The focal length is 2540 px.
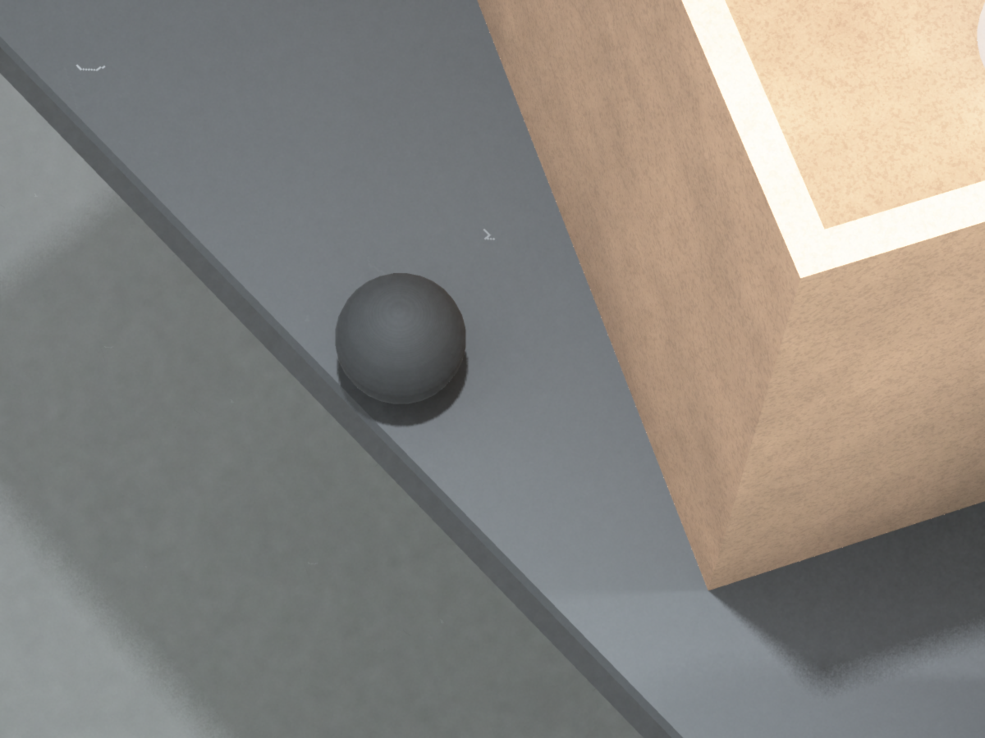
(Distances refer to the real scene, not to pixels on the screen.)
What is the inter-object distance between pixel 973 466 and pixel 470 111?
204 mm

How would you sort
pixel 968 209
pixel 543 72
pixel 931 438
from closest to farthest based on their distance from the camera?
pixel 968 209
pixel 931 438
pixel 543 72

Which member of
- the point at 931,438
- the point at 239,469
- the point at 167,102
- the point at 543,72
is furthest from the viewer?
the point at 239,469

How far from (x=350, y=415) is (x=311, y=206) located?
0.07m

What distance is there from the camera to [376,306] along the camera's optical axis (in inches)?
29.76

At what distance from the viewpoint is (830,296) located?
577mm

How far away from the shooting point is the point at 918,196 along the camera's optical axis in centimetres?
81.3

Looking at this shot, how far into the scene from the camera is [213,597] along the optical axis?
149.8cm

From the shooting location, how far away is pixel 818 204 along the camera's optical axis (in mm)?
811

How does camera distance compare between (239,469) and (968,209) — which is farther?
(239,469)

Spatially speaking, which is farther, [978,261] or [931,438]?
[931,438]

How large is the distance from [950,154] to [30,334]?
861 mm

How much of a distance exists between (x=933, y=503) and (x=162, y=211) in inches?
10.21

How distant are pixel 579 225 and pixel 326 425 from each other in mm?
770

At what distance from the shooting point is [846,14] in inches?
33.04

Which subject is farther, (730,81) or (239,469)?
(239,469)

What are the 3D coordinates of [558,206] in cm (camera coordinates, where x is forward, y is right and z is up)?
(81.2, 2.1, 5.2)

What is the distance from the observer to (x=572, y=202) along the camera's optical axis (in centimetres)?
78.7

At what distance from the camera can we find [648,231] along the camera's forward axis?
27.36 inches

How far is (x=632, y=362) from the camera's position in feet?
2.53

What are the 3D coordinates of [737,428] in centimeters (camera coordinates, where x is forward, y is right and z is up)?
(66.2, 6.4, -1.5)

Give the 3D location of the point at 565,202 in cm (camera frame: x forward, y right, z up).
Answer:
(79.9, 2.3, 5.2)

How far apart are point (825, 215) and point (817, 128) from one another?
3.1cm
